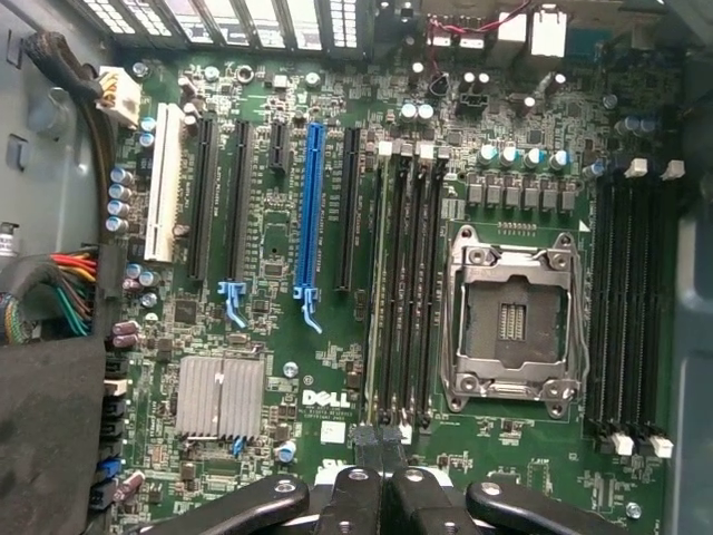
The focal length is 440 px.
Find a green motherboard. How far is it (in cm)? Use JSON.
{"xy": [421, 186], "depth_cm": 24.6}
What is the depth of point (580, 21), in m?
0.231
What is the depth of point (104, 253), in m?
0.228
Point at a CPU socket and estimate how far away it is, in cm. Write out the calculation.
Pixel: (508, 311)
Endpoints: (509, 398), (516, 247)
Apparent span = sqrt((516 - 509)^2 + (398 - 247)^2) = 151 px
True span: about 8.4 cm
Depth = focal length * true span / apparent span = 440 * 8.4 / 151 = 24.5 cm
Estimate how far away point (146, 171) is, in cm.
24.6
